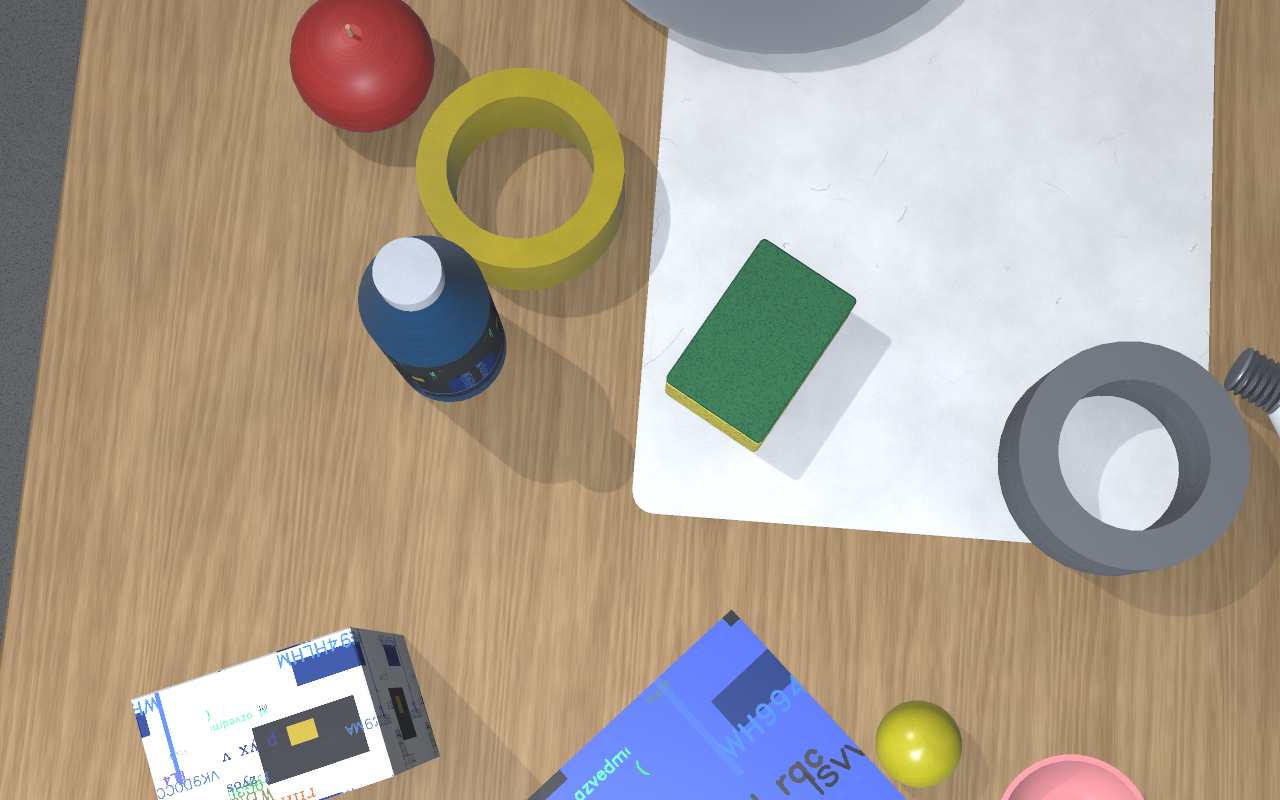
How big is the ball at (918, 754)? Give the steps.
Real size ≈ 4.1 cm
Edges: (918, 701), (918, 787)
Apparent size = 787 - 701 = 86 px
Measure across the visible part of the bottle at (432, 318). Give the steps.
Real size ≈ 5.6 cm
Edges: (378, 346), (488, 291)
Apparent size = √((488 - 378)² + (346 - 291)²) = 123 px
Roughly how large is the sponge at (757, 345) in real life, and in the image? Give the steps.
Real size ≈ 9.4 cm
Edges: (707, 420), (810, 268)
Apparent size = √((810 - 707)² + (420 - 268)²) = 184 px
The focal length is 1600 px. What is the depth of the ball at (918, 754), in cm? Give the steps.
Distance = focal length × real size / apparent size = 1600 × 4.1 / 86 = 76.3 cm
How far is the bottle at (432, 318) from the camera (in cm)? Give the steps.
Distance = focal length × real size / apparent size = 1600 × 5.6 / 123 = 72.8 cm
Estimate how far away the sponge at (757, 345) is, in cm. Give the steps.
Distance = focal length × real size / apparent size = 1600 × 9.4 / 184 = 81.7 cm
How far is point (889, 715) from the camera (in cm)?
79.8
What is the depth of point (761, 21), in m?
0.872
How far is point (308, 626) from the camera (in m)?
0.831
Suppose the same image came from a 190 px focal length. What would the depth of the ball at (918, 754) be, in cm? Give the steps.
Distance = focal length × real size / apparent size = 190 × 4.1 / 86 = 9.1 cm
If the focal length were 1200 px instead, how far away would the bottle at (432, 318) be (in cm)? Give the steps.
Distance = focal length × real size / apparent size = 1200 × 5.6 / 123 = 54.6 cm
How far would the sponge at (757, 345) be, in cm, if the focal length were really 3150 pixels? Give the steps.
Distance = focal length × real size / apparent size = 3150 × 9.4 / 184 = 160.9 cm
